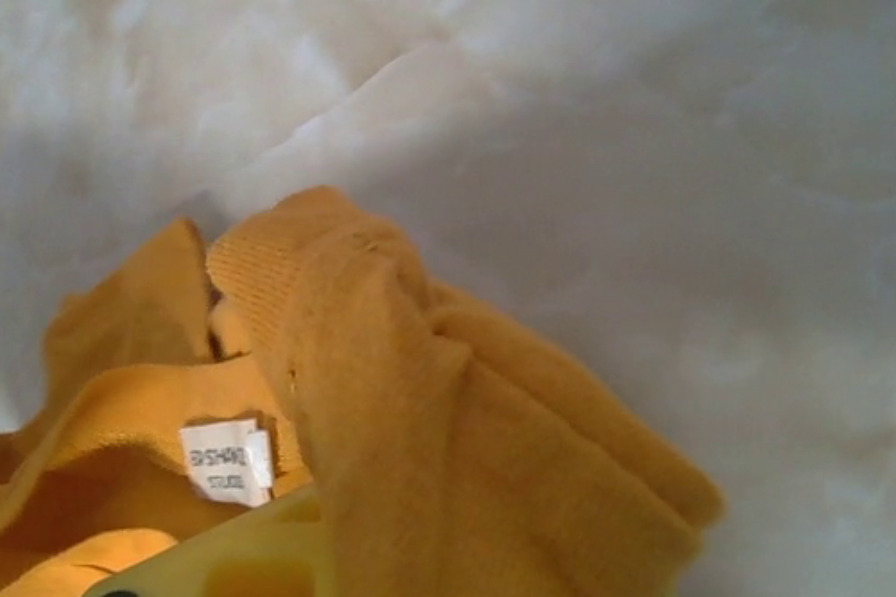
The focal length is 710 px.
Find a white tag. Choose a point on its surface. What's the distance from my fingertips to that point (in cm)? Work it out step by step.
Where the fingertips would meet: at (368, 516), depth ~ 9.3 cm
White tag: at (223, 461), depth ~ 13.6 cm
Forward = object depth - fingertip depth = 13.6 - 9.3 = 4.3 cm
Right of the fingertips ~ -2.8 cm
Down from the fingertips ~ 0.6 cm
Distance = sqrt(forward**2 + right**2 + down**2) = sqrt(4.3**2 + (-2.8)**2 + 0.6**2) = 5.2 cm
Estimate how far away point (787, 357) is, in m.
0.136
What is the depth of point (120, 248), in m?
0.244
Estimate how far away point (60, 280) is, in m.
0.261
